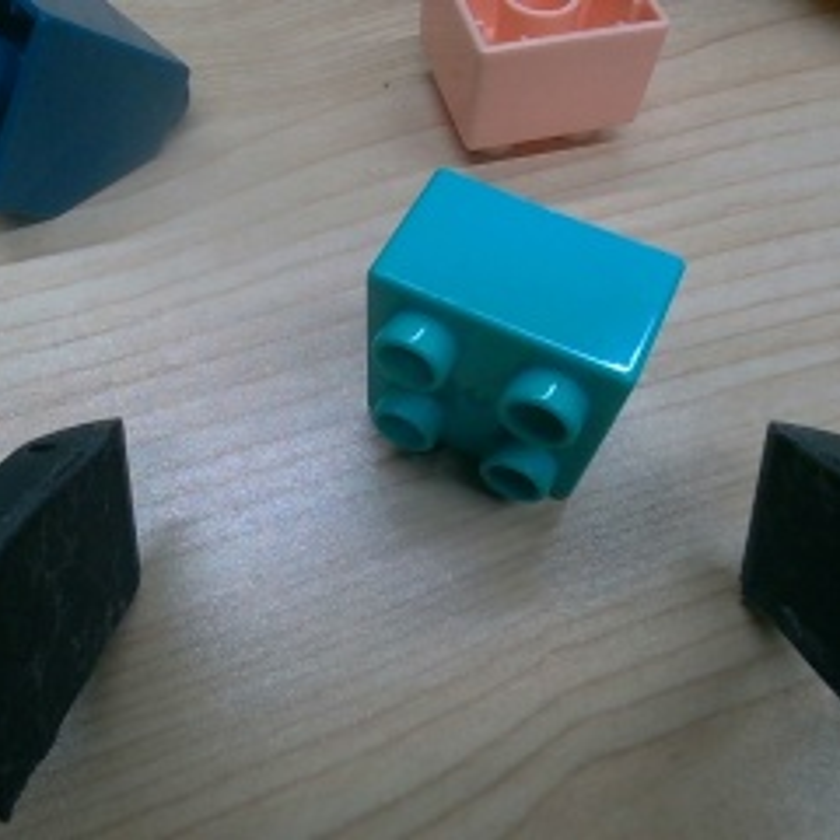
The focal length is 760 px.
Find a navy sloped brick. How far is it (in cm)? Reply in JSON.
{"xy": [33, 106], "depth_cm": 11.5}
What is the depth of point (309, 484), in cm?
10.8
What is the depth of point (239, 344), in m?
0.120
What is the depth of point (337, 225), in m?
0.131
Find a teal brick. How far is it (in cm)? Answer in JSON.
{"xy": [523, 355], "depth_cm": 8.4}
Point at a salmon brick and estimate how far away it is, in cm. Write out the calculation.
Position in the image: (540, 64)
Edge pixels: (435, 77), (649, 77)
Span in pixels = 649 - 435 = 214 px
True span ≈ 3.6 cm
Depth = focal length · true span / span in pixels = 760 · 3.6 / 214 = 12.8 cm
